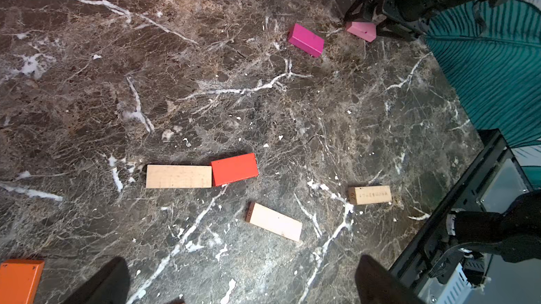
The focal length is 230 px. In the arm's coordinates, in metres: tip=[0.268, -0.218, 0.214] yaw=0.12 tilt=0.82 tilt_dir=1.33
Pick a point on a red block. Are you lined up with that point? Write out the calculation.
Red block: at (233, 169)
Spot straight below the gripper: (180, 229)
Error right in the picture ≈ 0.059 m
Error up in the picture ≈ 0.067 m
Picture right, in the arm's axes = (cos(yaw), sin(yaw)) = (cos(0.12), sin(0.12)) = (0.993, 0.120)
Picture up, in the arm's axes = (-sin(yaw), cos(yaw)) = (-0.120, 0.993)
Move = error right × picture right + error up × picture up = 0.059 × (0.993, 0.120) + 0.067 × (-0.120, 0.993) = (0.051, 0.074) m
New position = tip + move = (0.268, -0.218) + (0.051, 0.074) = (0.319, -0.144) m
Length of the move = √(0.051² + 0.074²) = 0.090 m
Lined up (within 0.02 m)? 0.090 ≥ 0.02, so no
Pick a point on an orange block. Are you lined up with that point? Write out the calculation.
Orange block: at (18, 277)
Spot straight below the gripper: (180, 229)
Error right in the picture ≈ -0.141 m
Error up in the picture ≈ -0.032 m
Picture right, in the arm's axes = (cos(yaw), sin(yaw)) = (cos(0.12), sin(0.12)) = (0.993, 0.120)
Picture up, in the arm's axes = (-sin(yaw), cos(yaw)) = (-0.120, 0.993)
Move = error right × picture right + error up × picture up = -0.141 × (0.993, 0.120) + (-0.032) × (-0.120, 0.993) = (-0.136, -0.049) m
New position = tip + move = (0.268, -0.218) + (-0.136, -0.049) = (0.132, -0.267) m
Length of the move = √((-0.136)² + (-0.049)²) = 0.145 m
Lined up (within 0.02 m)? 0.145 ≥ 0.02, so no
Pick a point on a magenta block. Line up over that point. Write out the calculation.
Magenta block: at (302, 39)
Spot straight below the gripper: (180, 229)
Error right in the picture ≈ 0.176 m
Error up in the picture ≈ 0.275 m
Picture right, in the arm's axes = (cos(yaw), sin(yaw)) = (cos(0.12), sin(0.12)) = (0.993, 0.120)
Picture up, in the arm's axes = (-sin(yaw), cos(yaw)) = (-0.120, 0.993)
Move = error right × picture right + error up × picture up = 0.176 × (0.993, 0.120) + 0.275 × (-0.120, 0.993) = (0.142, 0.294) m
New position = tip + move = (0.268, -0.218) + (0.142, 0.294) = (0.410, 0.076) m
Length of the move = √(0.142² + 0.294²) = 0.326 m
Lined up before the move (within 0.02 m)? 0.326 ≥ 0.02, so no
